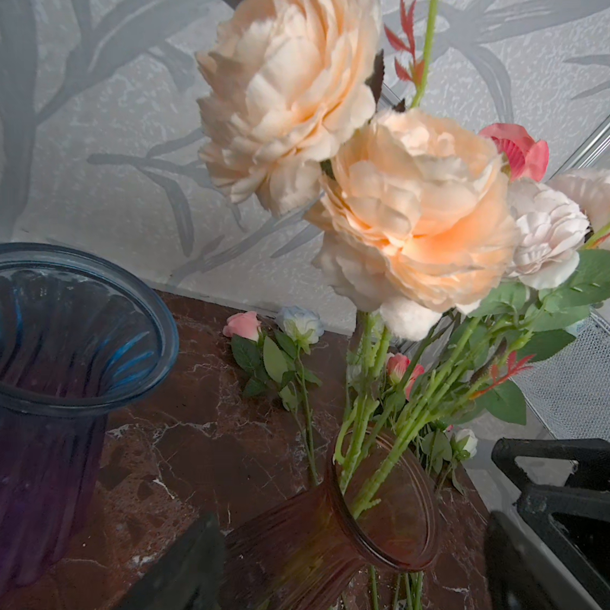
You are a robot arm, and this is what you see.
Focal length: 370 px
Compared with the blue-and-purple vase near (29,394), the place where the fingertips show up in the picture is lower.
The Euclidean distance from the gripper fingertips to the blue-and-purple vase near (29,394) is 14.9 centimetres.
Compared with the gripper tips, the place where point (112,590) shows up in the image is lower.
